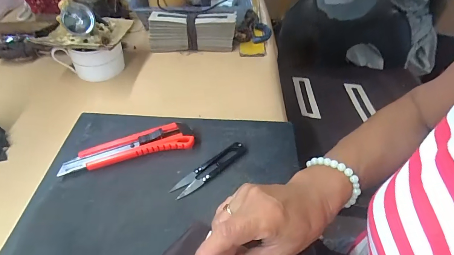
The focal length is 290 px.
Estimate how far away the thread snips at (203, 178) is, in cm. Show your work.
Edges: (170, 192), (242, 143)
True size across the view ≈ 10.1 cm
Size in the image = √((242 − 170)² + (192 − 143)²) = 87 px
Distance from the camera = focal length × true size ÷ size in the image = 290 × 10.1 ÷ 87 = 33.7 cm
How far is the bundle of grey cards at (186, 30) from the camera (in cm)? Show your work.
Edges: (148, 31), (234, 31)
True size across the view ≈ 16.6 cm
Size in the image = 234 − 148 = 86 px
Distance from the camera = focal length × true size ÷ size in the image = 290 × 16.6 ÷ 86 = 56.0 cm
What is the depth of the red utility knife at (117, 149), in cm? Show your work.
Edges: (62, 164), (194, 134)
True size across the view ≈ 16.3 cm
Size in the image = √((194 − 62)² + (164 − 134)²) = 135 px
Distance from the camera = focal length × true size ÷ size in the image = 290 × 16.3 ÷ 135 = 35.0 cm
